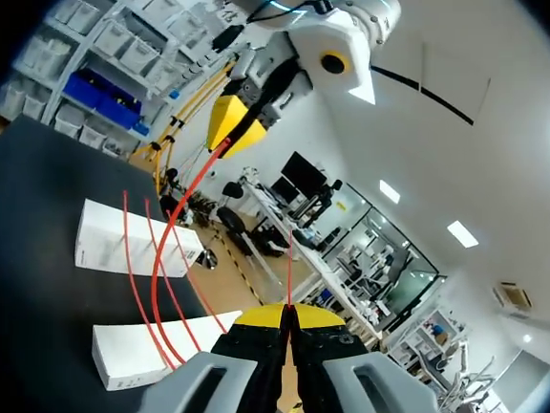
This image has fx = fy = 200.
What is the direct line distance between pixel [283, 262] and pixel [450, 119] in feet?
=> 11 feet
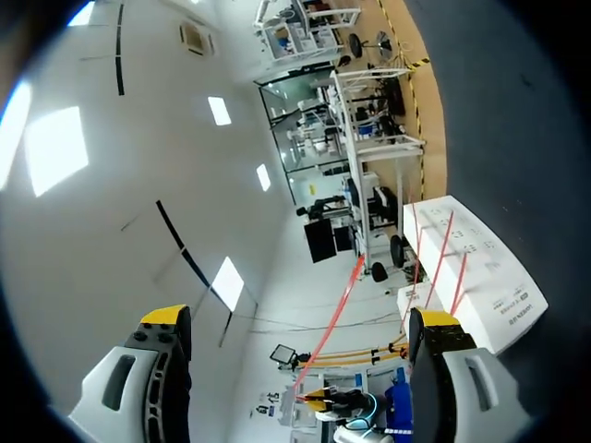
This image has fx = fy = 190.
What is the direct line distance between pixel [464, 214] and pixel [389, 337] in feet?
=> 8 feet
